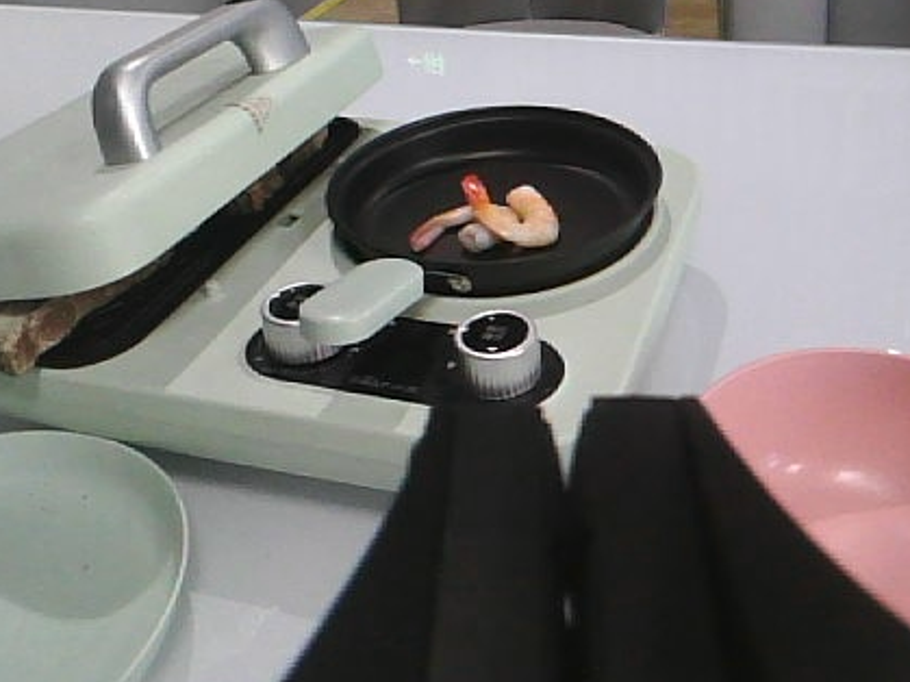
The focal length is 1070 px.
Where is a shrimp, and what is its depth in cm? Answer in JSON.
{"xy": [526, 220], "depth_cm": 50.8}
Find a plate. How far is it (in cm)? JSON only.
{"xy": [18, 557], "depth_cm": 42.1}
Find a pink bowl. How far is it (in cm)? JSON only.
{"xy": [906, 465], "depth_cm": 41.3}
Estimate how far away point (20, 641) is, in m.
0.385
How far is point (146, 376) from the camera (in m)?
0.430
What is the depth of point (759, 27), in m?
1.251
